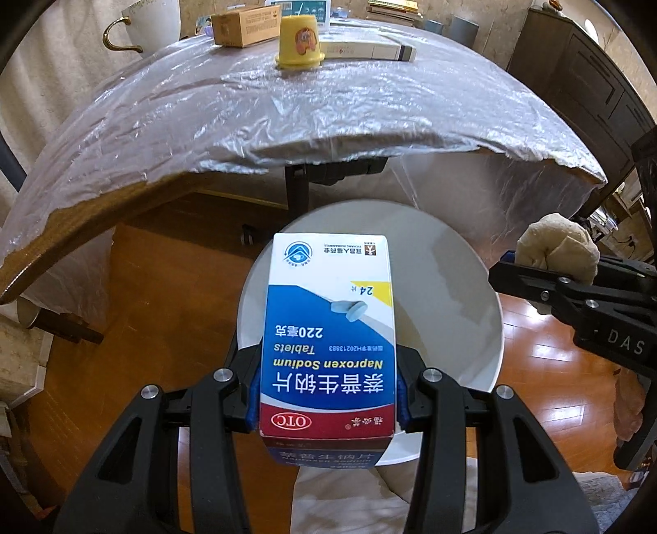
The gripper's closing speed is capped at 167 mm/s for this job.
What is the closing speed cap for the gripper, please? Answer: 167 mm/s
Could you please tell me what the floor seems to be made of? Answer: The floor seems to be made of shiny, reddish-brown wood.
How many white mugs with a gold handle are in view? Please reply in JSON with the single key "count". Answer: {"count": 1}
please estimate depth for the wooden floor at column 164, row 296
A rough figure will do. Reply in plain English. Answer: 945 mm from the camera.
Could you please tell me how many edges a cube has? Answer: 12 edges
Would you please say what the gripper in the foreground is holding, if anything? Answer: It is holding a blue, white and red medicine box between its black jaws.
